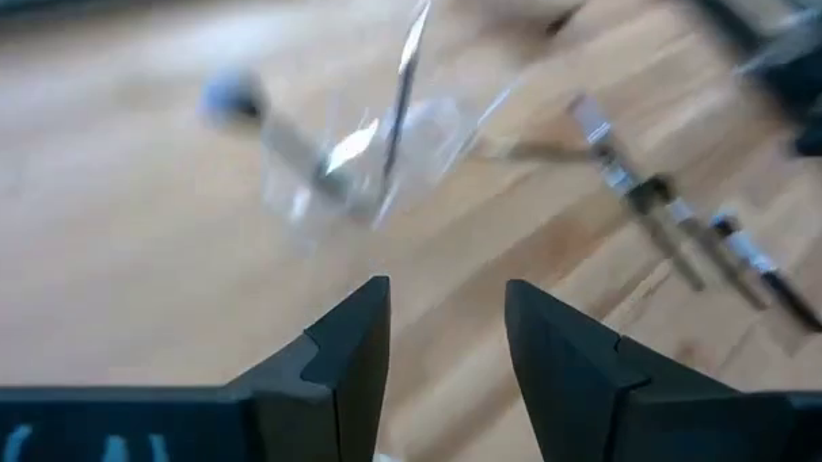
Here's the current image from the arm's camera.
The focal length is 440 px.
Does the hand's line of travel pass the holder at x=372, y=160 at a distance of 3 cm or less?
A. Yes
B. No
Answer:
B
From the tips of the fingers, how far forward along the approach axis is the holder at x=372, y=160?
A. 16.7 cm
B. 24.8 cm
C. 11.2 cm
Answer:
B
